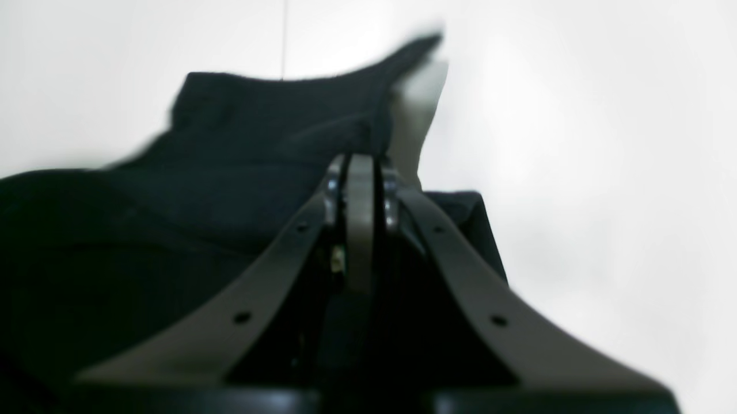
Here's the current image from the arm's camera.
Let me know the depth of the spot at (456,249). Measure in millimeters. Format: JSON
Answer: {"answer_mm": 77}
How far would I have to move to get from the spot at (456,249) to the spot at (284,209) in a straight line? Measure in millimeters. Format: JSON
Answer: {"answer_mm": 107}
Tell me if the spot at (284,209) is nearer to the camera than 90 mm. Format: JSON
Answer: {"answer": false}
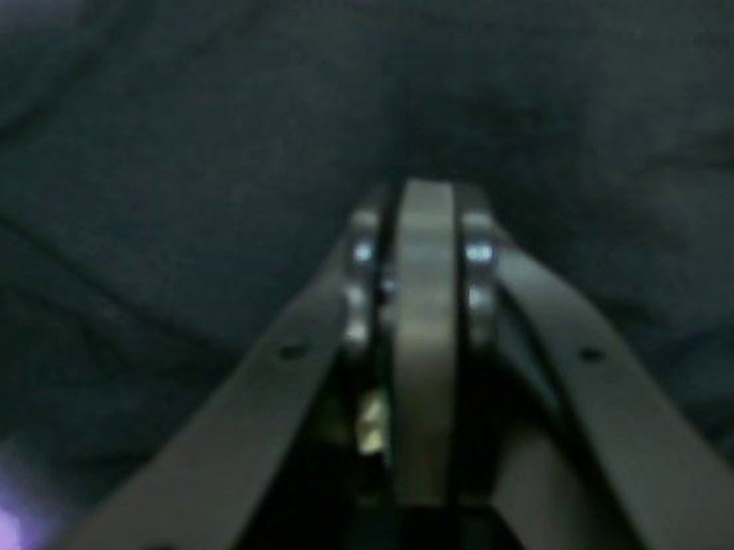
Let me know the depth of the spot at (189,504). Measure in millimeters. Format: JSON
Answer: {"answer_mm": 65}
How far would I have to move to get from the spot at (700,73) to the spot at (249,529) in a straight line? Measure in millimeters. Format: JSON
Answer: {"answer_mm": 130}
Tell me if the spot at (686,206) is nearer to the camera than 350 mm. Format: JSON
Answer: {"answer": true}
